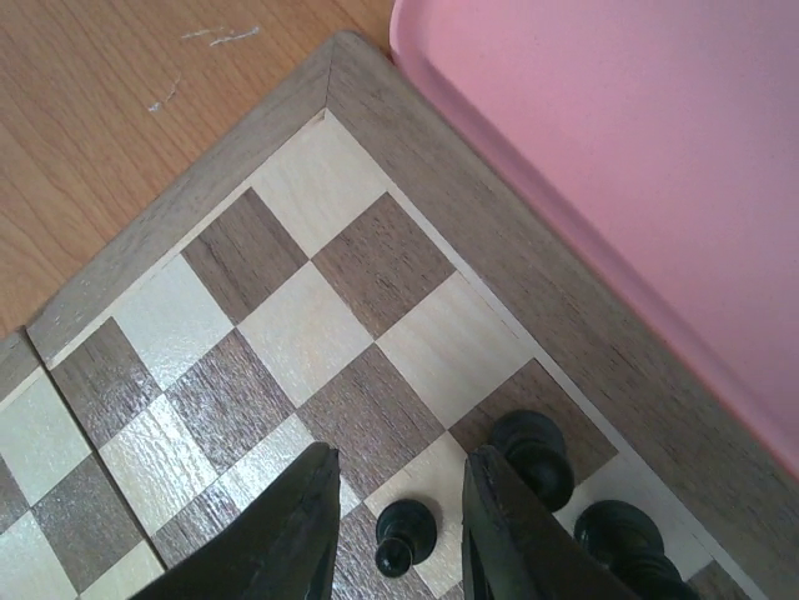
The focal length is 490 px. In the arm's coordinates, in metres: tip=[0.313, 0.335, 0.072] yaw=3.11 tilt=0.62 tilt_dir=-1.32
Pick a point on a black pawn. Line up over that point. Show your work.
Black pawn: at (406, 524)
Where the gripper would land: (431, 446)
Error right in the picture ≈ -0.004 m
Error up in the picture ≈ -0.017 m
Picture right, in the arm's axes = (cos(yaw), sin(yaw)) = (cos(3.11), sin(3.11)) = (-1.000, 0.032)
Picture up, in the arm's axes = (-sin(yaw), cos(yaw)) = (-0.032, -1.000)
Move = error right × picture right + error up × picture up = -0.004 × (-1.000, 0.032) + (-0.017) × (-0.032, -1.000) = (0.005, 0.017) m
Target = tip + move = (0.313, 0.335) + (0.005, 0.017) = (0.318, 0.352) m
Distance to move = √(0.005² + 0.017²) = 0.018 m
Lined up already (within 0.02 m)? 0.018 < 0.02, so yes
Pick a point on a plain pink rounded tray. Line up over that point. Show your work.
Plain pink rounded tray: at (653, 111)
Where the gripper would land: (431, 446)
Error right in the picture ≈ 0.066 m
Error up in the picture ≈ 0.099 m
Picture right, in the arm's axes = (cos(yaw), sin(yaw)) = (cos(3.11), sin(3.11)) = (-1.000, 0.032)
Picture up, in the arm's axes = (-sin(yaw), cos(yaw)) = (-0.032, -1.000)
Move = error right × picture right + error up × picture up = 0.066 × (-1.000, 0.032) + 0.099 × (-0.032, -1.000) = (-0.069, -0.097) m
Target = tip + move = (0.313, 0.335) + (-0.069, -0.097) = (0.244, 0.238) m
Distance to move = √((-0.069)² + (-0.097)²) = 0.119 m
Lined up already (within 0.02 m)? 0.119 ≥ 0.02, so no
